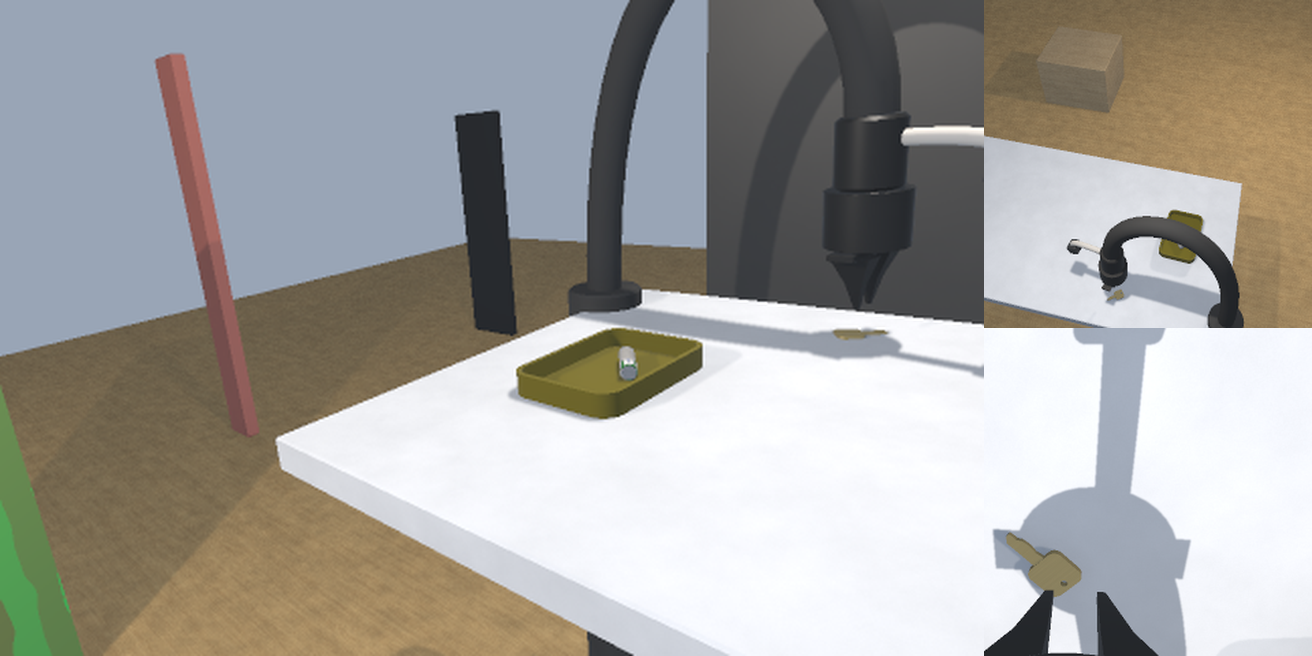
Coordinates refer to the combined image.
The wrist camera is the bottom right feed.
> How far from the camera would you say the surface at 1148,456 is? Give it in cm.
14.9
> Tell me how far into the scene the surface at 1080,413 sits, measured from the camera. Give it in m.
0.135
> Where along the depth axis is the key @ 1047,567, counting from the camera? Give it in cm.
16.2
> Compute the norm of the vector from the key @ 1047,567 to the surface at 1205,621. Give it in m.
0.097
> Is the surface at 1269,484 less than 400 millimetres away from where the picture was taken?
Yep.
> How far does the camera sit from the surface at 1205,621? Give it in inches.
7.7
